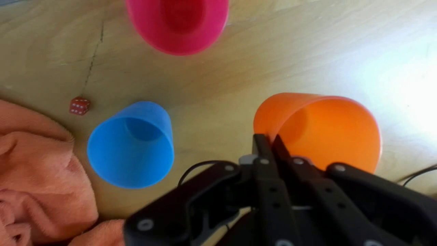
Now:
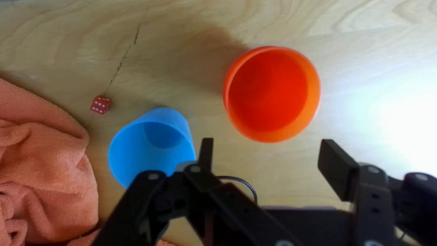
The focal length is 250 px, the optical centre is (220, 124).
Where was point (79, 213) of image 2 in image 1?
[78, 211]
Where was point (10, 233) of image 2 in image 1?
[14, 237]
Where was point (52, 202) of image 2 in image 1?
[50, 204]
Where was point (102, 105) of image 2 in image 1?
[80, 106]
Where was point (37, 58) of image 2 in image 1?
[9, 68]
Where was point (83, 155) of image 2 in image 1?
[71, 157]
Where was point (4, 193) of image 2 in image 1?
[2, 201]
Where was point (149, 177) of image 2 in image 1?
on the gripper
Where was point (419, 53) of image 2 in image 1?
[393, 13]
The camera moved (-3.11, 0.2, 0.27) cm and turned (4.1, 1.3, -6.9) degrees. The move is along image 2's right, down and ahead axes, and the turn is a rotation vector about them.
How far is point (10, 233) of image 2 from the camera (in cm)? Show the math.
Same point in image 1: (14, 237)
Lens distortion: small
Without the rotation = (14, 237) rotated by (-4.1, -1.3, 6.9) degrees = (-17, 234)
Disparity in x = -17 − 10 = -27 px
Pixels from centre = -17 − 220 = -237 px
Depth = (focal length × move right − pixels from centre × move ahead) / disparity = (250 × (-3.11) − (-237) × 0.27) / (-27) = (-777.5 − (-63.99)) / (-27) = -713.51 / (-27) = 26.4 cm
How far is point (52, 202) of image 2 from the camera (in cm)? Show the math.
Same point in image 1: (50, 204)
Lens distortion: small
Without the rotation = (50, 204) rotated by (-4.1, -1.3, 6.9) degrees = (28, 203)
Disparity in x = 28 − 52 = -24 px
Pixels from centre = 28 − 220 = -192 px
Depth = (focal length × move right − pixels from centre × move ahead) / disparity = (250 × (-3.11) − (-192) × 0.27) / (-24) = (-777.5 − (-51.84)) / (-24) = -725.66 / (-24) = 30.2 cm
